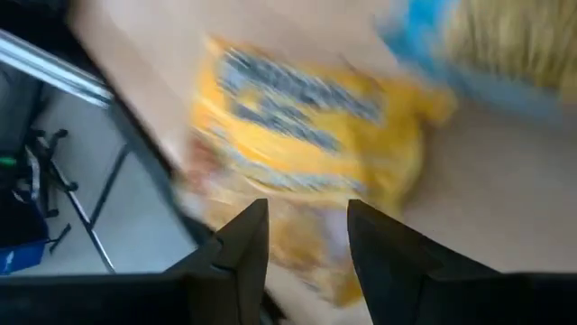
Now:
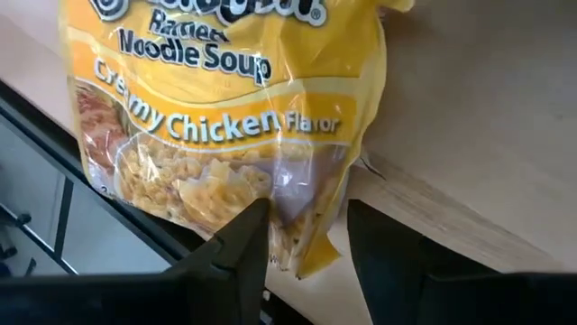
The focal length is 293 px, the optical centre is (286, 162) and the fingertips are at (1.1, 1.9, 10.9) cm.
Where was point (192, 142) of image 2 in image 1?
[270, 185]
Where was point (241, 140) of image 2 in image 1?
[309, 192]
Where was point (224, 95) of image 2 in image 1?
[301, 158]
